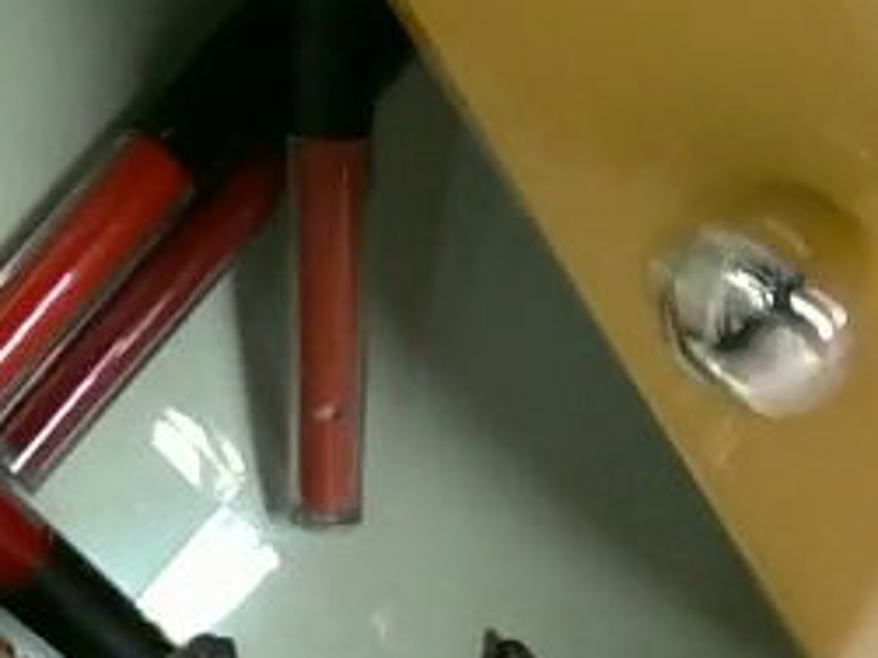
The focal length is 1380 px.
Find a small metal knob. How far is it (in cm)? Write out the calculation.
Location: (750, 323)
Edge pixels: (674, 264), (839, 388)
Span in pixels = sqrt((839 - 674)**2 + (388 - 264)**2) = 206 px
Actual span ~ 2.2 cm
Depth = focal length * actual span / span in pixels = 1380 * 2.2 / 206 = 14.7 cm
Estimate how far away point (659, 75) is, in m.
0.138
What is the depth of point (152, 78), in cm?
21.9
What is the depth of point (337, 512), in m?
0.236
